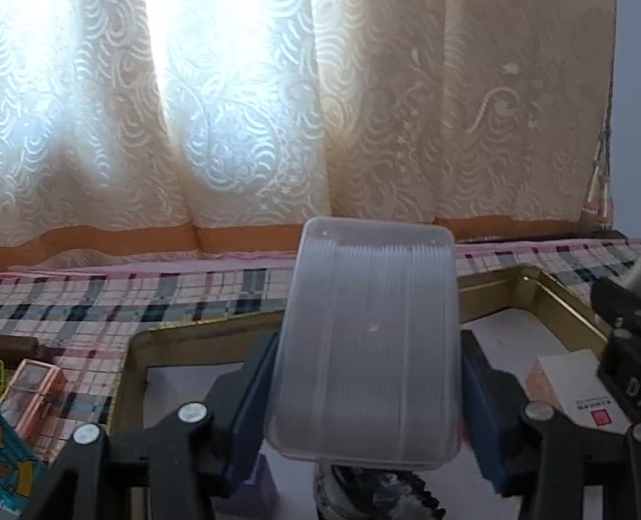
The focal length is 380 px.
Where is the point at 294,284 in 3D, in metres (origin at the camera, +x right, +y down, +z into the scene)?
(-0.008, 0.008, 0.115)

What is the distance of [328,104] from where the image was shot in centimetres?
32.1

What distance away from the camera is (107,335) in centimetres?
27.8

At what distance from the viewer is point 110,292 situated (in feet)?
1.076

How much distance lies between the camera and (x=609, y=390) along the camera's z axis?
90 millimetres

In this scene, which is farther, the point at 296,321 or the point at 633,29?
the point at 633,29

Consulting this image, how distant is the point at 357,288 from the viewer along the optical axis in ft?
0.367

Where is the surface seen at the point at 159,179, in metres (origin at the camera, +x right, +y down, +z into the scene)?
(-0.156, -0.075, 0.335)

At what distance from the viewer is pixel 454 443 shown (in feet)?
0.290

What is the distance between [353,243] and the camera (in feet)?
0.398

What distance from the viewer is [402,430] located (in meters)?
0.091

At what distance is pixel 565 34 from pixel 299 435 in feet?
1.325

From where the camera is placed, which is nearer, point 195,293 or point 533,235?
point 195,293

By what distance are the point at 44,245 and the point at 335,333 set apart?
1.431ft

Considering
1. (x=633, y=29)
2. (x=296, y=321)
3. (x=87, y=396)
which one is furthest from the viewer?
(x=633, y=29)

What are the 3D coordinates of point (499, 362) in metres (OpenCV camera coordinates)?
(0.119, 0.071, 0.229)

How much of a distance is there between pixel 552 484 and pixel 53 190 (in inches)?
18.93

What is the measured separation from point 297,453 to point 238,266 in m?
0.279

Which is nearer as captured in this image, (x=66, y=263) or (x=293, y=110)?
(x=293, y=110)

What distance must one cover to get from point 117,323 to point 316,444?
0.875 feet

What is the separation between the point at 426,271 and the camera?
114mm

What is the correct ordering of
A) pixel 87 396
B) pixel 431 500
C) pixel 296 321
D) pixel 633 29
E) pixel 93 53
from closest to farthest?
pixel 296 321
pixel 431 500
pixel 87 396
pixel 93 53
pixel 633 29

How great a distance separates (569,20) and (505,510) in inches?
16.29
